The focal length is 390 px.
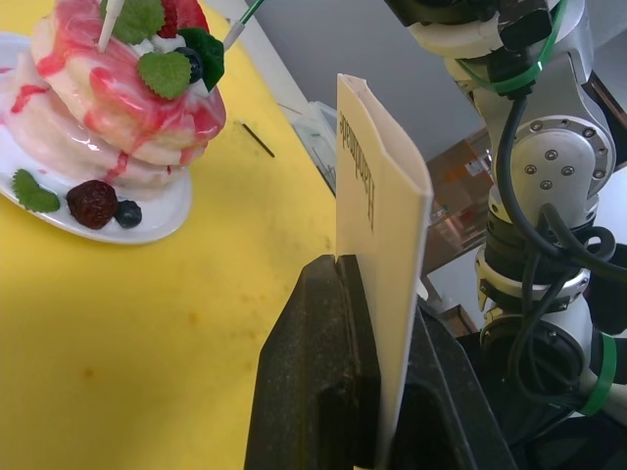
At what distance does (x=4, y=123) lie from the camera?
156mm

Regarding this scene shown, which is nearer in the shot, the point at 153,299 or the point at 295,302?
the point at 295,302

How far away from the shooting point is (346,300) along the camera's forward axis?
69 mm

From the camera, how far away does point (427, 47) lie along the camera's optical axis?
0.17 metres

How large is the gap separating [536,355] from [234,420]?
0.20m

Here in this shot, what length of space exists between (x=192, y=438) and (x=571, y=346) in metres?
0.24

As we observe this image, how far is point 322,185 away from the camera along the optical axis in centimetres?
46.8

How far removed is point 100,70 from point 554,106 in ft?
0.69

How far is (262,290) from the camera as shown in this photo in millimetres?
258

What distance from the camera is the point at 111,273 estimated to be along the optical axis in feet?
0.58

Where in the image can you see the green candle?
(246, 11)

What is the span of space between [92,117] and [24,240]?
5.7cm

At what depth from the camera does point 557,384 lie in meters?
0.26

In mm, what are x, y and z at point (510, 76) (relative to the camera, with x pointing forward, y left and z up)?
(171, -88, 72)

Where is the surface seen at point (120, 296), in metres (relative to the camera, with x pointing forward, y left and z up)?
(0.174, 0.088, -0.027)

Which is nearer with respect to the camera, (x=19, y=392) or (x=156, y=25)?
(x=19, y=392)

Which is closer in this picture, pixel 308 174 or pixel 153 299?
pixel 153 299

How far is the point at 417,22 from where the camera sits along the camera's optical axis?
6.36 inches
